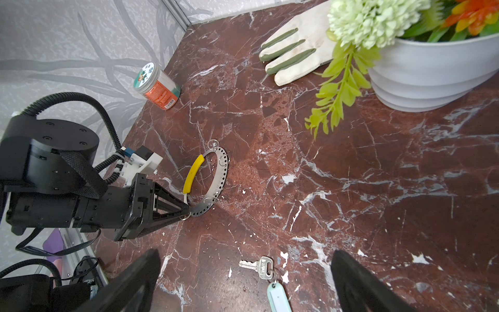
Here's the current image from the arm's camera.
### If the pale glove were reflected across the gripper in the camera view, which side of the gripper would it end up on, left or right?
Left

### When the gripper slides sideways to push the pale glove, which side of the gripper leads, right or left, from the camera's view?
Right

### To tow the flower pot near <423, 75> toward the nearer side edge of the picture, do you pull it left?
No

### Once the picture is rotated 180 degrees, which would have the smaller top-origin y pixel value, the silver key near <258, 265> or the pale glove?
The silver key

